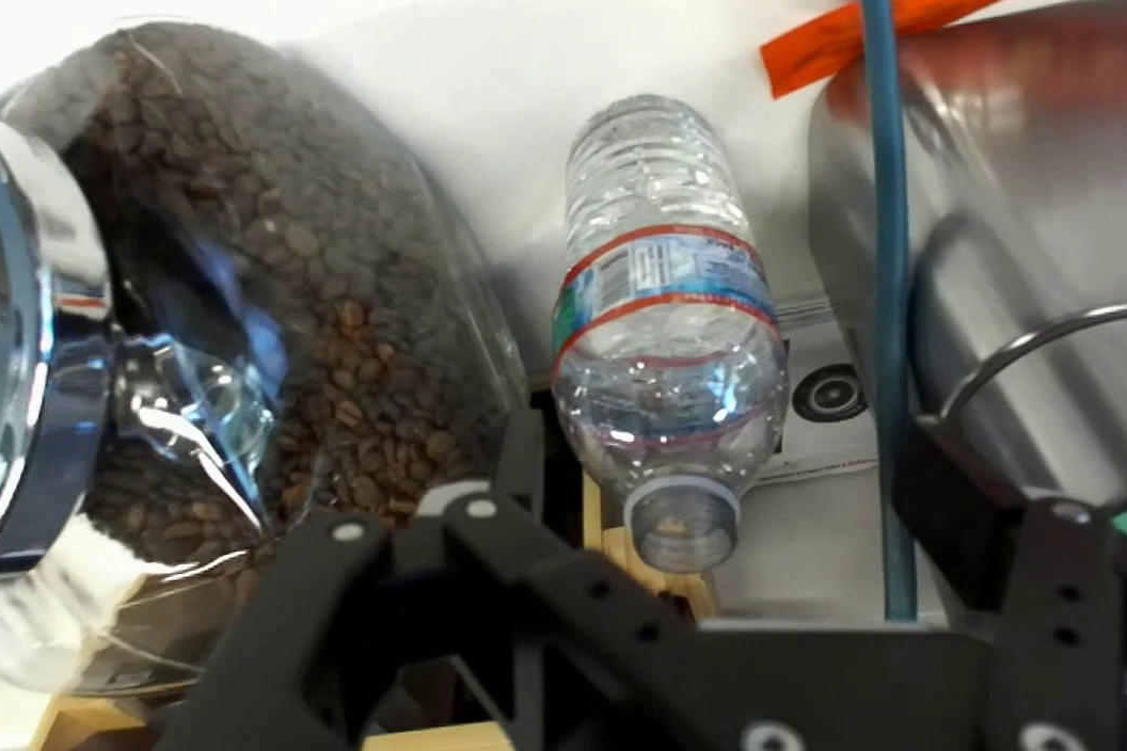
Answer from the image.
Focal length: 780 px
> the bottle how wide
In millimeters, please.
68 mm
